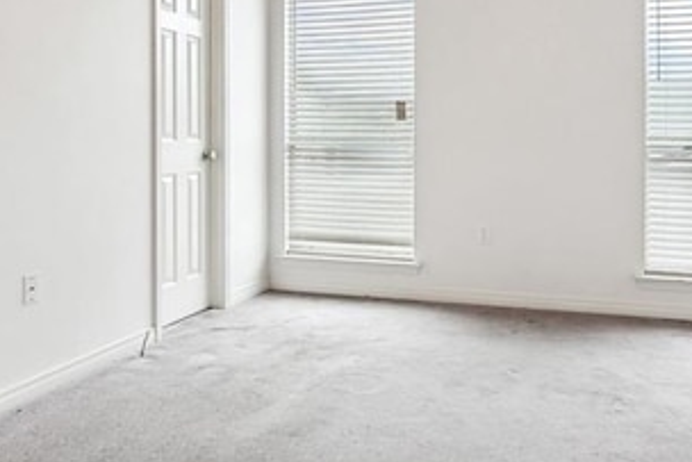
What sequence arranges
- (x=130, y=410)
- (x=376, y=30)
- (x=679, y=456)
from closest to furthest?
1. (x=679, y=456)
2. (x=130, y=410)
3. (x=376, y=30)

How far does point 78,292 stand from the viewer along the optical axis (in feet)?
10.8

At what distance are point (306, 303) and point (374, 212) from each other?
75 cm

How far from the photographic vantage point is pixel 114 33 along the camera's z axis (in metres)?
3.36

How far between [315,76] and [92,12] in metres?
1.86

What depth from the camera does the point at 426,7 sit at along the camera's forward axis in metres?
4.43

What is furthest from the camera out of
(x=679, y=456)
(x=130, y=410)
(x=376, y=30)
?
(x=376, y=30)

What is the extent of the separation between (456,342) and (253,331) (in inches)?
43.5

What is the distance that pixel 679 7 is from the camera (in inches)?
156

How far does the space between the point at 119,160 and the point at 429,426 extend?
1915mm

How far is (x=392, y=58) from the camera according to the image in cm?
459

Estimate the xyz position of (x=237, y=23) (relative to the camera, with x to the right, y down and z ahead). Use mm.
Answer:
(-682, -1315, 4388)

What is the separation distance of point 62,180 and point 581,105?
289 cm

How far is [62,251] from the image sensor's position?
3161 millimetres

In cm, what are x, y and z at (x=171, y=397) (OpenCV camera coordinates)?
(-72, 67, 306)

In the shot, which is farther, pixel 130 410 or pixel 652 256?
pixel 652 256

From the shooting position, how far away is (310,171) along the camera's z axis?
4894 millimetres

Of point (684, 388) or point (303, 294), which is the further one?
point (303, 294)

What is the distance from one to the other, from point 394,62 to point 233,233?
4.99 feet

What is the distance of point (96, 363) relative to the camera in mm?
3412

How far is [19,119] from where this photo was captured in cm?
285

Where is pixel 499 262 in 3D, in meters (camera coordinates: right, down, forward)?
(0.97, 0.19, 4.49)

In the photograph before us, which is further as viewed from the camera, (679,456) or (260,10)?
(260,10)
